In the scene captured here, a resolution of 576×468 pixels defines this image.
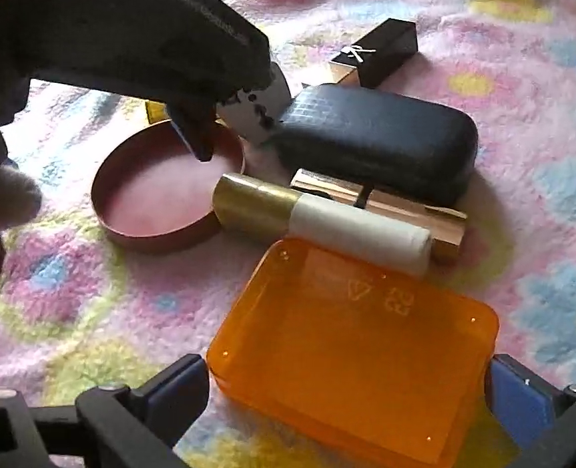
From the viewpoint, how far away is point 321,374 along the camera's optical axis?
13.3 centimetres

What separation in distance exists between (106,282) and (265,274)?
78 millimetres

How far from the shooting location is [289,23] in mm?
314

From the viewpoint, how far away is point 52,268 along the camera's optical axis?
0.209 metres

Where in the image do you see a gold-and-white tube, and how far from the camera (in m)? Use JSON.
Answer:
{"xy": [318, 219], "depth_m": 0.173}

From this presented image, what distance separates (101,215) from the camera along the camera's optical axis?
0.219 m

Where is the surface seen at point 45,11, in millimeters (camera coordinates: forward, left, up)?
(108, 64, 56)

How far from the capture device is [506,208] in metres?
0.196

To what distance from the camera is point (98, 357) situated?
0.179 metres

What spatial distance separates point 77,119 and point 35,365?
15.8cm

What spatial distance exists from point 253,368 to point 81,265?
4.36 inches

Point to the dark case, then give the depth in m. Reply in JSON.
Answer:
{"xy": [378, 139], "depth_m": 0.195}

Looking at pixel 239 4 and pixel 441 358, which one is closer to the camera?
pixel 441 358

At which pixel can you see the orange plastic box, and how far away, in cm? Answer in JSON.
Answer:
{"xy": [358, 352], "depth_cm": 13.5}

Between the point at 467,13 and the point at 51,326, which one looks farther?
the point at 467,13

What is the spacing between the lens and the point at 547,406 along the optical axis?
8.8cm

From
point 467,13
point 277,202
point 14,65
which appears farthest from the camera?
point 467,13

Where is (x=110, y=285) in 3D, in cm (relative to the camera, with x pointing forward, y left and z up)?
(20.1, 7.5, -2.1)

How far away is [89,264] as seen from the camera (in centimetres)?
20.9

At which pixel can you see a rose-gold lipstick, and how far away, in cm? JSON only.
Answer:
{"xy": [405, 209], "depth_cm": 18.4}

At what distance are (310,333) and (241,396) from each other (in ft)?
0.095
